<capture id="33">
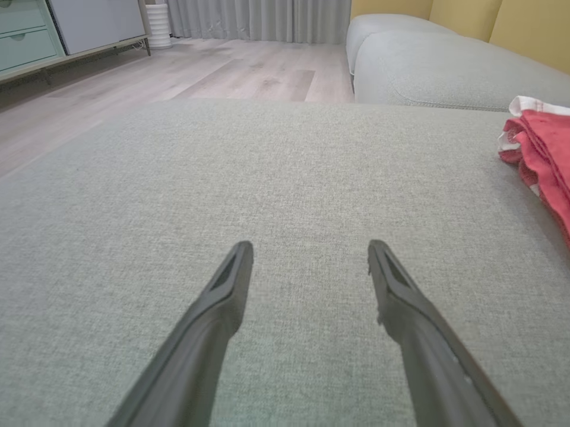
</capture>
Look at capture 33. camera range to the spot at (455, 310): 144 mm
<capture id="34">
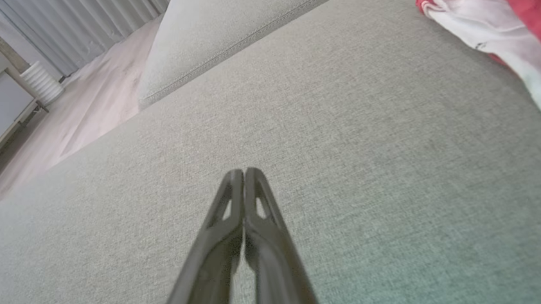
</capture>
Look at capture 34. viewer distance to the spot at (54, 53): 3413 mm
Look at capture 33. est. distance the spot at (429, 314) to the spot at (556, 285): 144 mm
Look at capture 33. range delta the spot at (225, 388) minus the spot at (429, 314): 57 mm
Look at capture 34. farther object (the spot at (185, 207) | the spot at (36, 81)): The spot at (36, 81)
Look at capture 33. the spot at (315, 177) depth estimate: 237 mm
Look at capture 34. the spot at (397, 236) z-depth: 145 mm
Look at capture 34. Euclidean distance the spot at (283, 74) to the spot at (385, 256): 181 mm
